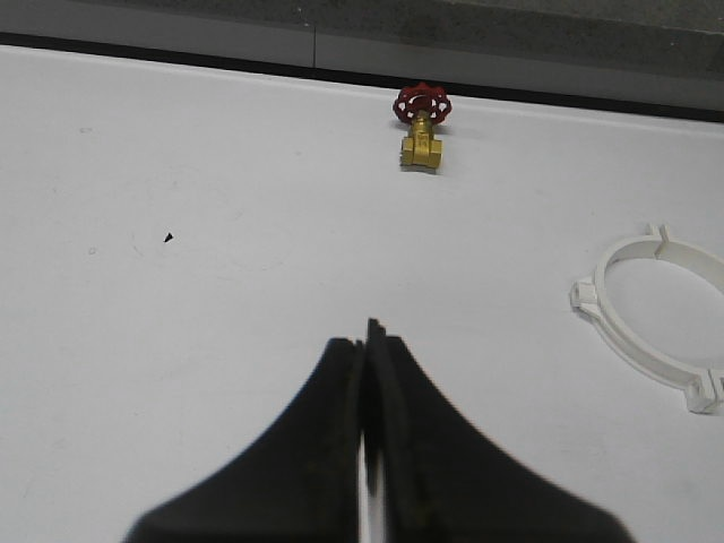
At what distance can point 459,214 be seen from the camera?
17.86 inches

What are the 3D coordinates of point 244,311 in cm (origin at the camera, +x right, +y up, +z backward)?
(-8.0, -4.4, -37.4)

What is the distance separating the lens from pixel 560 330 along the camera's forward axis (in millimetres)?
387

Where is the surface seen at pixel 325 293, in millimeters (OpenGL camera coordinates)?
(-27, -33, -390)

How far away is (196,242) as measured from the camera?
0.408 meters

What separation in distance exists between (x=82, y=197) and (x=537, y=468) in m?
0.371

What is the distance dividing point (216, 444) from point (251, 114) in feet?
1.007

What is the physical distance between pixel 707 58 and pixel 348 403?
559 mm

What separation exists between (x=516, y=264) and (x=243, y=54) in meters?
0.336

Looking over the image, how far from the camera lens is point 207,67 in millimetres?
556

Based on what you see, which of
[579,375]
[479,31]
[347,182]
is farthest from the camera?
[479,31]

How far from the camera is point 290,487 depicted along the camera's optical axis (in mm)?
65

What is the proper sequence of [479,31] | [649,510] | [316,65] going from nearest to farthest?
1. [649,510]
2. [479,31]
3. [316,65]

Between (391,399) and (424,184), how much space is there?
0.393 metres

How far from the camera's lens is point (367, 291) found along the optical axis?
1.294 ft

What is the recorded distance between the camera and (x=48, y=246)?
39.4 centimetres

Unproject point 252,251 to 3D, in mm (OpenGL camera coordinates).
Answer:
(-81, -4, -408)

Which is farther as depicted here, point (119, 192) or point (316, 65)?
point (316, 65)

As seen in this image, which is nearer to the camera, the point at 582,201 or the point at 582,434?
the point at 582,434

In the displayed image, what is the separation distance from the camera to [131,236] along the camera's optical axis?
1.333 ft

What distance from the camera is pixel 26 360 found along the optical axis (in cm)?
33.7

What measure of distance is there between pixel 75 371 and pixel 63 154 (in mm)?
205

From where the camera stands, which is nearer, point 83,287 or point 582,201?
point 83,287
